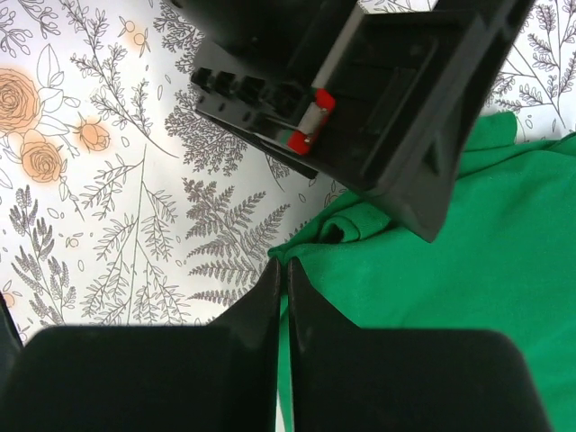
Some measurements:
How much distance lies between point (62,72) and point (190,142), point to point, in inches?
Approx. 3.5 inches
Could you estimate how far point (70,108) is from the camera, in inches?
Approx. 8.8 inches
depth of point (190,142)
(in inches)
Approx. 8.9 inches
Looking at this photo, what's the depth of point (62,72), in inches?
Approx. 8.6 inches
Distance of point (85,37) from the lens, in inches?
Approx. 8.4 inches
What is the distance between point (531,348) and point (70,108), measured point to point, in inches?
Approx. 13.0 inches
What's the depth of point (531,348) in this frame, in inches?
Approx. 8.8 inches
